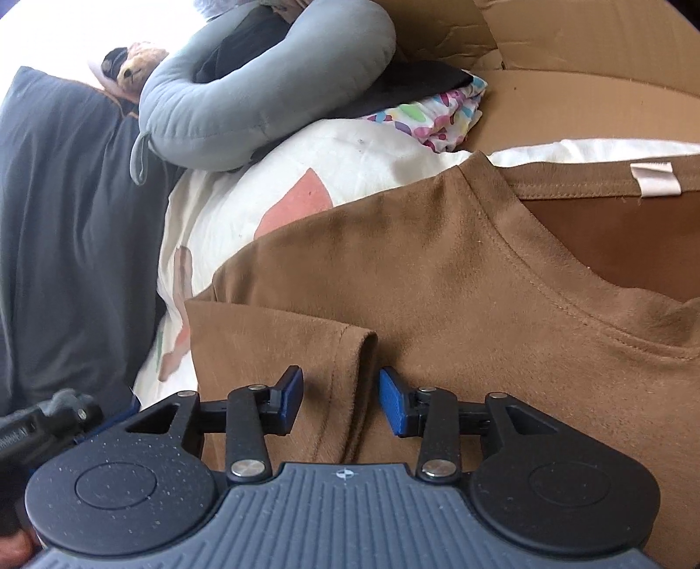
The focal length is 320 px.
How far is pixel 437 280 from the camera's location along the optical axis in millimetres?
158

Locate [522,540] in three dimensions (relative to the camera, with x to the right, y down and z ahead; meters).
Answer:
(0.028, 0.039, 0.035)

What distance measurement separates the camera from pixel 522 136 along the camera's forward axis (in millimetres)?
219

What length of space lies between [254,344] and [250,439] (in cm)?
10.5

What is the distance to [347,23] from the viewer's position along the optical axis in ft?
0.693

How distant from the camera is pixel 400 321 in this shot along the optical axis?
0.534 ft

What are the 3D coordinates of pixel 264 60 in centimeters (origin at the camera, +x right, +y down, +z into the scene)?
(-6.8, -19.6, 21.2)

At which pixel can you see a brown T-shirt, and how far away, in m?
(460,272), 0.152 m

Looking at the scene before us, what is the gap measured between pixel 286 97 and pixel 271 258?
132 mm

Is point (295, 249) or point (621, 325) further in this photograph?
point (295, 249)

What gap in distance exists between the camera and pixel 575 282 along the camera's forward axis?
115 millimetres

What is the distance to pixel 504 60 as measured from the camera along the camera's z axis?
256mm

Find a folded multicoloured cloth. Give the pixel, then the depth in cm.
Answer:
[442,117], 23.1 cm

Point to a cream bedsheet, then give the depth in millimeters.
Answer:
[350, 153], 207 millimeters

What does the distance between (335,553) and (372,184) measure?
19.1cm

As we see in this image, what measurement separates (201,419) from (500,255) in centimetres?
14.1

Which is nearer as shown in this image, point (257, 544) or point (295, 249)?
point (257, 544)

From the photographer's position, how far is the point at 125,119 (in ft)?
1.070

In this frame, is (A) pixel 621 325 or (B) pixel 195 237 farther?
(B) pixel 195 237

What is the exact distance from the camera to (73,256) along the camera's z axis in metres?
0.305
